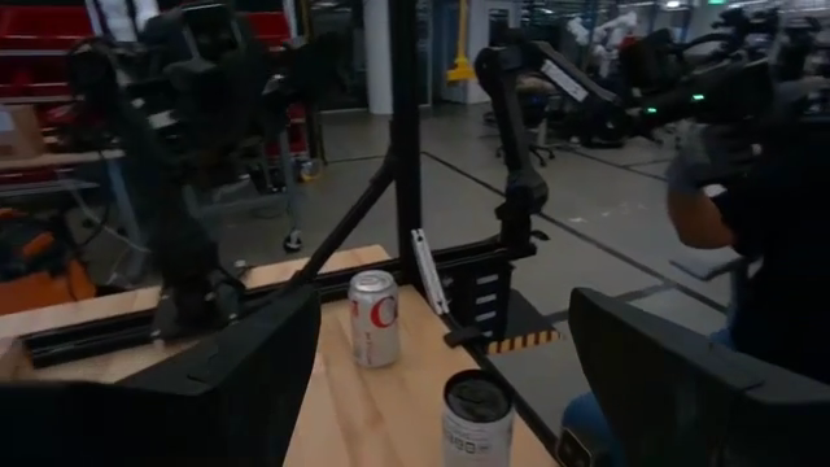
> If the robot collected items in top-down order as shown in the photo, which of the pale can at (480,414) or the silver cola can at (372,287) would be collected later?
the pale can
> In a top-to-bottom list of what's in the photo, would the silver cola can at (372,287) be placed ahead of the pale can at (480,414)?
yes
